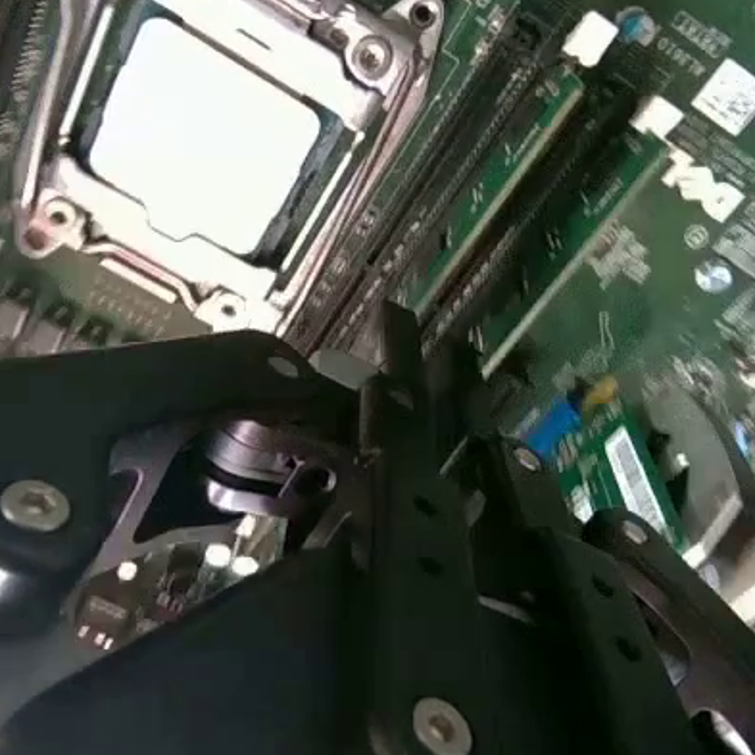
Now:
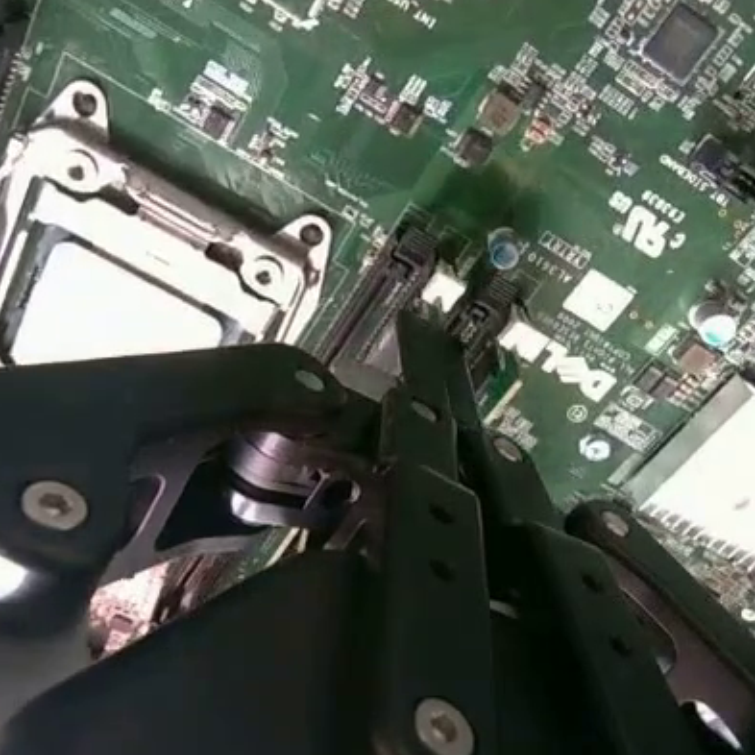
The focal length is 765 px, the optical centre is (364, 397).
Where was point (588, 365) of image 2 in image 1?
[714, 178]
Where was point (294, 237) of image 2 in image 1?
[404, 16]
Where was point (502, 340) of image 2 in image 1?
[635, 123]
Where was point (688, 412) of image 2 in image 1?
out of view
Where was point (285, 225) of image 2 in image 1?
[395, 2]
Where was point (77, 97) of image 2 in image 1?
out of view
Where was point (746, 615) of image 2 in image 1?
out of view
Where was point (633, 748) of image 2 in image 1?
on the gripper
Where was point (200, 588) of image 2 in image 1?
hidden
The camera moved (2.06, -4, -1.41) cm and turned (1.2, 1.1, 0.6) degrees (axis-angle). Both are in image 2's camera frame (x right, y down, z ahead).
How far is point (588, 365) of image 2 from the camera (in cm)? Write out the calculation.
Same point in image 1: (714, 178)
Lens distortion: small
Corrected for the turn = (714, 178) rotated by (-1.2, -1.1, -0.6) degrees = (692, 193)
Parallax in y = 193 − 365 = -172 px
Pixels from centre = 193 − 397 = -204 px
Depth = (focal length × move down − pixels from centre × move ahead) ÷ parallax = (765 × (-4) − (-204) × (-1.41)) ÷ (-172) = (-3060 − 287.64) ÷ (-172) = -3347.64 ÷ (-172) = 19.5 cm
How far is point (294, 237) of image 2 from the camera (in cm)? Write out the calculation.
Same point in image 1: (404, 16)
Lens distortion: small
Corrected for the turn = (404, 16) rotated by (-1.2, -1.1, -0.6) degrees = (385, 36)
Parallax in y = 36 − 237 = -201 px
Pixels from centre = 36 − 397 = -361 px
Depth = (focal length × move down − pixels from centre × move ahead) ÷ parallax = (765 × (-4) − (-361) × (-1.41)) ÷ (-201) = (-3060 − 509.01) ÷ (-201) = -3569.01 ÷ (-201) = 17.8 cm
